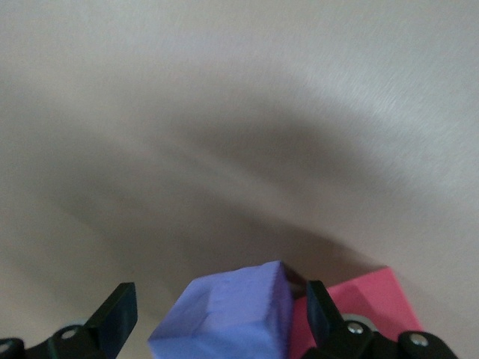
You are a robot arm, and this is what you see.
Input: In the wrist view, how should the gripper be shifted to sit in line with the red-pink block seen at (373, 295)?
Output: 8.0 cm right, 0.0 cm down.
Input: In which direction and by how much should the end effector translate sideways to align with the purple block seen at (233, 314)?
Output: 0.7 cm right.
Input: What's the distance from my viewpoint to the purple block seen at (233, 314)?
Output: 13.0 cm.
